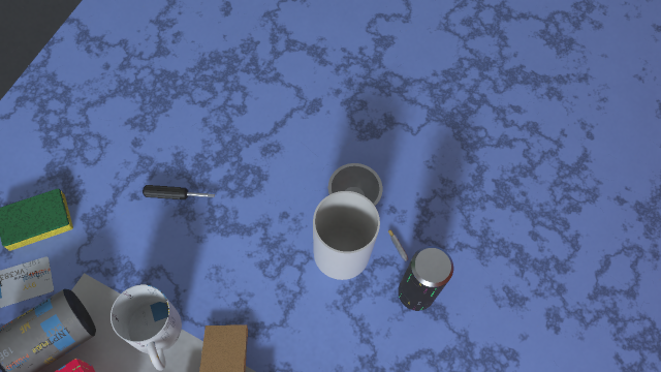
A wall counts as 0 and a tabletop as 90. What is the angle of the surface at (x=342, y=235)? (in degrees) 90 deg
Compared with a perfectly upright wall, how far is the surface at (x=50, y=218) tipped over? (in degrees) 90 deg
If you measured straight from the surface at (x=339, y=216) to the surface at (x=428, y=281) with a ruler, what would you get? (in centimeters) 18.2 cm
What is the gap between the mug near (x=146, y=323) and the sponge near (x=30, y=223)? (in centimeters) 16.0 cm
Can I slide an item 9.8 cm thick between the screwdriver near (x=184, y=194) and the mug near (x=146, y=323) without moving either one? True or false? true
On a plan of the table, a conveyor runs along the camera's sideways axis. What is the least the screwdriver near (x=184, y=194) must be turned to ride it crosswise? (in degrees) 89 deg
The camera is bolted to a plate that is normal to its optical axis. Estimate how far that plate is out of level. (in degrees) 24 deg
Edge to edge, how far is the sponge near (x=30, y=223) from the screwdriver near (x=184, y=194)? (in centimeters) 10.9 cm
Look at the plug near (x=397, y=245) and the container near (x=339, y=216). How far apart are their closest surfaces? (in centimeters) 3.3 cm
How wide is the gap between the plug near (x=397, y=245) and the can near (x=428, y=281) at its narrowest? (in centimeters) 2.1 cm
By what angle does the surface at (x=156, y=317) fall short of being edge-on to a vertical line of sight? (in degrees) 90 deg
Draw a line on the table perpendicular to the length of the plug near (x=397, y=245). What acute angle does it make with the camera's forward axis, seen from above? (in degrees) 63 deg
